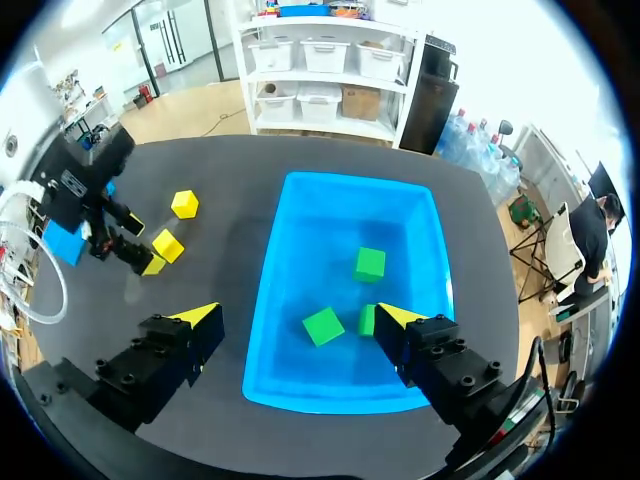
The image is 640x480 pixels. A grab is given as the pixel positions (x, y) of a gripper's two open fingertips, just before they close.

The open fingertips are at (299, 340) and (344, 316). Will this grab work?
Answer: Yes

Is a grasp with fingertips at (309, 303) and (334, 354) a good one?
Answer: Yes

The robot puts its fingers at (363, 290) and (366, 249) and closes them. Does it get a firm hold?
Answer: Yes

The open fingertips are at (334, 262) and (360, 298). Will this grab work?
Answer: No

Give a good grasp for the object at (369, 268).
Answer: [[344, 265], [387, 273]]

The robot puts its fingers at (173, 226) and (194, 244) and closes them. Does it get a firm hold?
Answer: No

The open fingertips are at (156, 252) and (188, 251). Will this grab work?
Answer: No

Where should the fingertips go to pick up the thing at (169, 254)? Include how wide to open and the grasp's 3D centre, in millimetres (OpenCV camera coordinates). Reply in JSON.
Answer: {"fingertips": [[172, 233], [183, 255]], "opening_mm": 48, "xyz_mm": [-184, 15, 260]}

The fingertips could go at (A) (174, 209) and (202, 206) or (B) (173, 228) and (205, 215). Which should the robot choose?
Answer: A

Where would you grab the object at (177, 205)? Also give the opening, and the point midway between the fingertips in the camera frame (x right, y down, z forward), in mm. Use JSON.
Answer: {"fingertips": [[173, 215], [203, 201]], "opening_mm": 57, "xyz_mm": [-186, -39, 292]}

